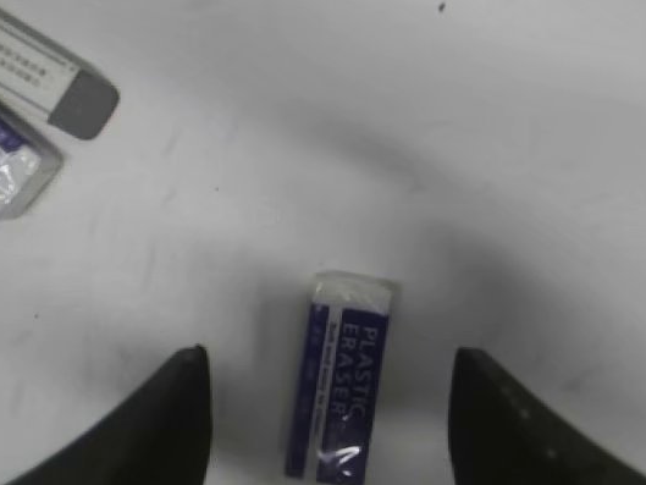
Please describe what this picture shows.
The picture shows a plastic eraser in a dark blue and white wrapper lying on a pale surface between two dark gripper fingers, with two other objects partly visible at the upper left.

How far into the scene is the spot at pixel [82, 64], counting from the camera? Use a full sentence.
From the lens, the spot at pixel [82, 64] is about 14.4 cm away.

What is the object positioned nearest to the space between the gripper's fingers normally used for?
It is normally used for rubbing out pencil marks.

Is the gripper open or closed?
The gripper is open.

